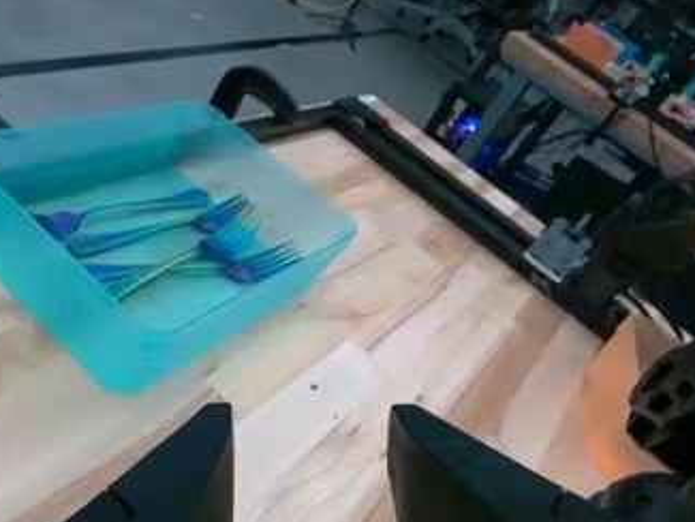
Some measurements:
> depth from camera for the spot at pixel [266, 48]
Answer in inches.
~126.5 in
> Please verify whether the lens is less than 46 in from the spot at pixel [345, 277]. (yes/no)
Yes
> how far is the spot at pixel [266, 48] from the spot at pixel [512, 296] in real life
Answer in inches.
~106.5 in
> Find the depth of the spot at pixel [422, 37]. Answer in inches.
~177.7 in
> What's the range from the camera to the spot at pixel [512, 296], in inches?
~30.1 in
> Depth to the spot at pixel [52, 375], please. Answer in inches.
~14.8 in
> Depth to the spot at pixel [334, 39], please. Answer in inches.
~147.5 in
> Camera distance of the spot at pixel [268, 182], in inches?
~22.8 in
